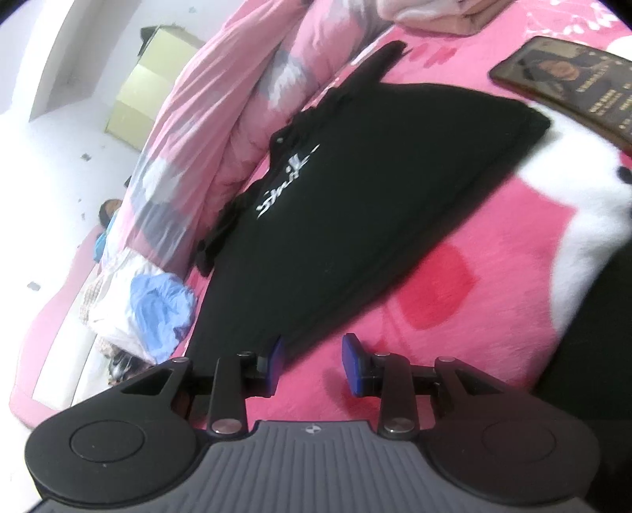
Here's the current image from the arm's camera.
> How much larger is the depth of the spot at (101, 60) than that of the spot at (326, 249)?
A: 0.70 m B: 1.46 m C: 6.49 m D: 3.08 m
B
> How much larger is the depth of the spot at (348, 216) than that of the spot at (422, 315)?
A: 0.09 m B: 0.06 m
A
> How much larger is the depth of the spot at (365, 69) than that of the spot at (298, 416)?
A: 0.48 m B: 0.22 m C: 1.04 m
B
> Between the spot at (508, 166) and the spot at (101, 60), how far is it?
A: 3.27 m B: 15.26 m C: 7.07 m D: 32.95 m
A
> How far is the spot at (422, 315) located from the spot at (365, 69)?
A: 0.26 m B: 0.45 m
B
> What's the distance to the spot at (508, 166) from the camera position?
A: 0.12 m B: 0.07 m
A
> Estimate the true distance between the spot at (298, 416) and the spot at (326, 249).
A: 0.07 m B: 0.13 m
B
